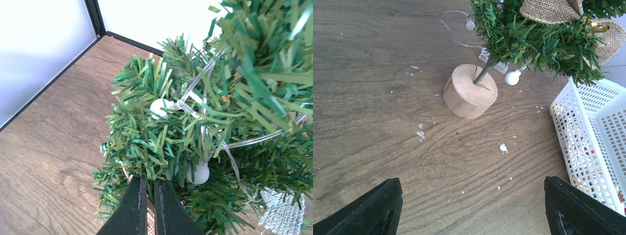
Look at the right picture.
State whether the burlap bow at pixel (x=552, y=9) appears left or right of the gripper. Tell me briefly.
Going by the photo, right.
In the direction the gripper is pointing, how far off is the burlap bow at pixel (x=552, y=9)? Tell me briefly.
Roughly 4.8 in.
